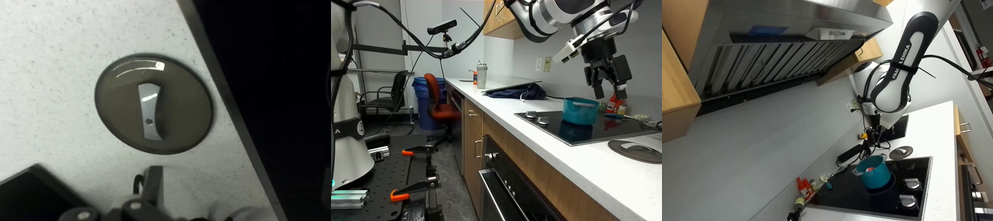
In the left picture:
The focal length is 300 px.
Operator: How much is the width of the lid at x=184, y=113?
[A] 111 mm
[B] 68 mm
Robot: [A]
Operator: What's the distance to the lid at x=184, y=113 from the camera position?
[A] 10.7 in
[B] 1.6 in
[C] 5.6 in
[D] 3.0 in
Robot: [A]
